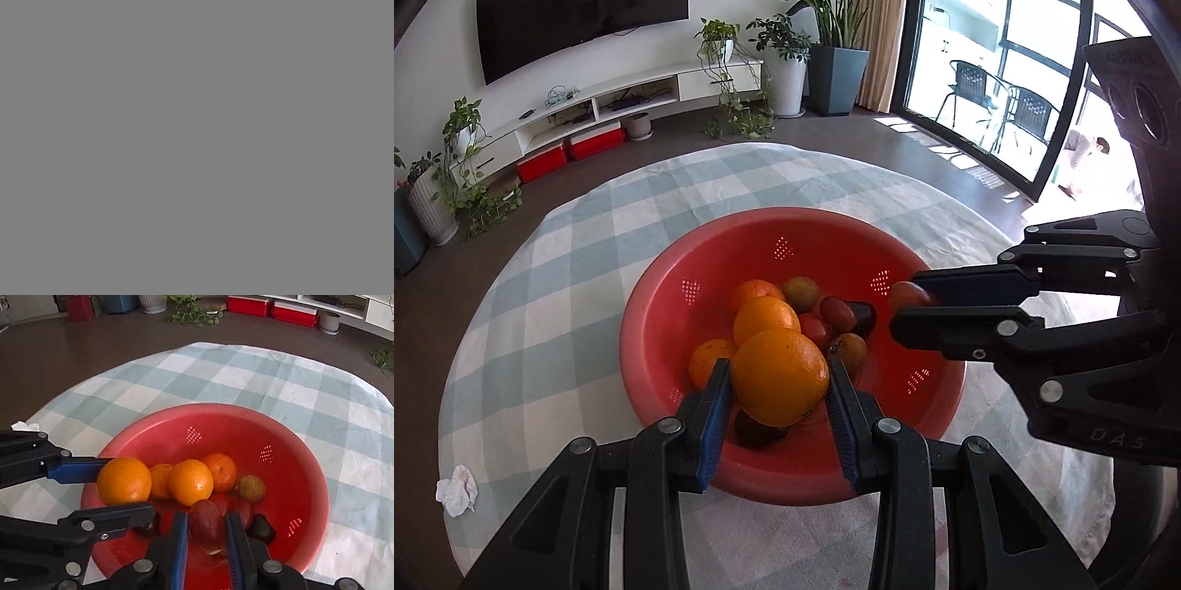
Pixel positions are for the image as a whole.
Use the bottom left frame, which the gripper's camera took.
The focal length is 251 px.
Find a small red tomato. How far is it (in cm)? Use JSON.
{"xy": [207, 526], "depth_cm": 11.5}
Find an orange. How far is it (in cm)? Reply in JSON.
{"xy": [124, 480], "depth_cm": 14.6}
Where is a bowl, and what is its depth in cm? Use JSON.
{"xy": [307, 458], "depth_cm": 20.2}
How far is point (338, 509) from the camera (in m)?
0.225
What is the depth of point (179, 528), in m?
0.106
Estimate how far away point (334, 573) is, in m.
0.185
